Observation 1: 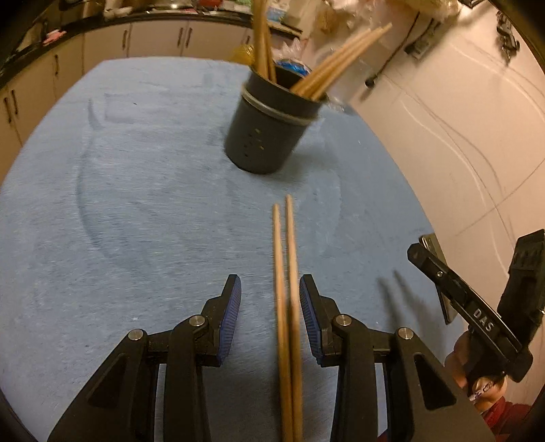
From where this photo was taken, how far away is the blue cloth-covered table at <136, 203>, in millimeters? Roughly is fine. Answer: I'd say 153 millimeters.
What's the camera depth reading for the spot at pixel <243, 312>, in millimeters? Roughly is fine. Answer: The camera is 145 millimeters from the spot at pixel <243, 312>.
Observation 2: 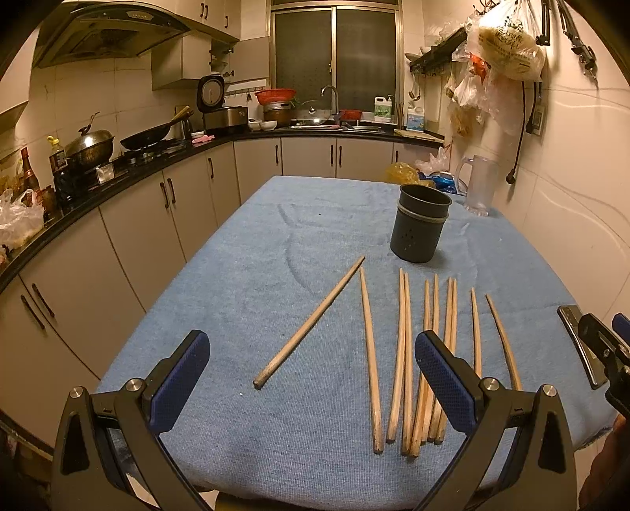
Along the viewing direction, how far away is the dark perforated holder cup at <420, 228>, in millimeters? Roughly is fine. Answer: 309 millimeters from the camera.
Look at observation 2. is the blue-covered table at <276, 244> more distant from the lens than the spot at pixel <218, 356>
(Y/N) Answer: Y
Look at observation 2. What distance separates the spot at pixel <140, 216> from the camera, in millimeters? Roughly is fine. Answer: Looks like 792 millimeters.
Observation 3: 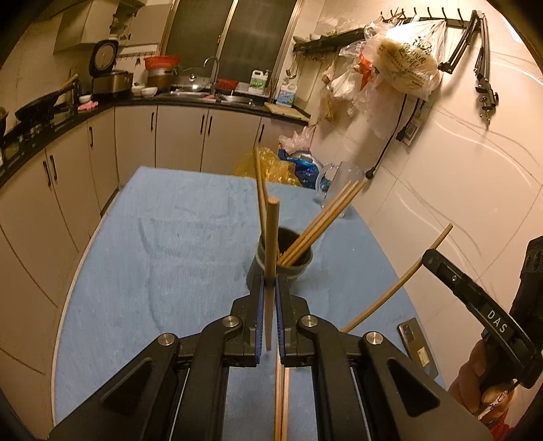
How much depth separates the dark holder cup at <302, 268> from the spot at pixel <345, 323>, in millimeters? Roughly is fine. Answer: It's 49 millimeters farther away.
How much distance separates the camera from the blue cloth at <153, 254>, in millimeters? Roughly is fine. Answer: I'd estimate 326 millimeters.
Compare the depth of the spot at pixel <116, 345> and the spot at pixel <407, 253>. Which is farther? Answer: The spot at pixel <407, 253>, it's more distant.
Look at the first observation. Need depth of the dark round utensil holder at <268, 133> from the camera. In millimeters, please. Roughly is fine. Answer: It's 179 millimeters away.
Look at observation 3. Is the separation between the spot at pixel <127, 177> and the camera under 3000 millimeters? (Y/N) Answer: Y
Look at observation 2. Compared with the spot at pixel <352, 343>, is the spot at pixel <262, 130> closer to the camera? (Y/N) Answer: N
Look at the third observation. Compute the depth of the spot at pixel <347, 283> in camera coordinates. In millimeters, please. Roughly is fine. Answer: The depth is 407 millimeters.
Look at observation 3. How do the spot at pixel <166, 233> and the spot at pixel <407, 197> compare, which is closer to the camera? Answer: The spot at pixel <166, 233>, it seems.
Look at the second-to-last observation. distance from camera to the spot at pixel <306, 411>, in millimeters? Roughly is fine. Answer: Approximately 169 millimeters.
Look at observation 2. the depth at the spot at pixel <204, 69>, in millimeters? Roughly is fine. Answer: The depth is 1192 millimeters.
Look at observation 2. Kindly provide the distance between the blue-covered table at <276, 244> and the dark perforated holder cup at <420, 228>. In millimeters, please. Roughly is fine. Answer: Straight line: 217 millimeters.
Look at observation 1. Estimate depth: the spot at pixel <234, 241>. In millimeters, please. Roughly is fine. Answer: Looks like 173 millimeters.
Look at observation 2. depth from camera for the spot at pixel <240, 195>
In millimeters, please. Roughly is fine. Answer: It's roughly 1721 millimeters from the lens.
